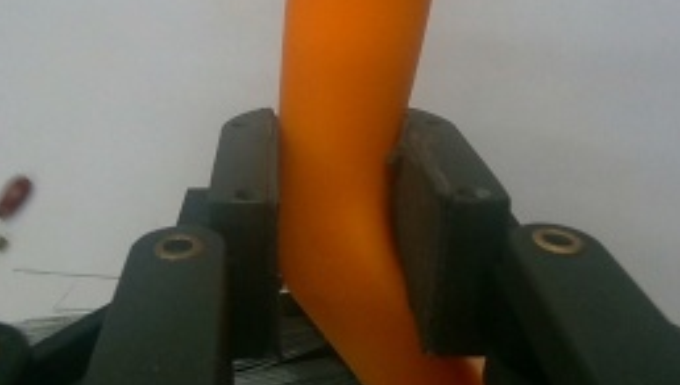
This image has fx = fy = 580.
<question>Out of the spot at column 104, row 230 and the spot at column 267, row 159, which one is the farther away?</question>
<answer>spot at column 104, row 230</answer>
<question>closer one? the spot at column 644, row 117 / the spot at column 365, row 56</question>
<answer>spot at column 365, row 56</answer>
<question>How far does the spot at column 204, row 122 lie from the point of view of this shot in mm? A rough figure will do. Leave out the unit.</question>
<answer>198</answer>
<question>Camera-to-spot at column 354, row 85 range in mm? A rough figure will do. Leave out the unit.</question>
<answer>90</answer>
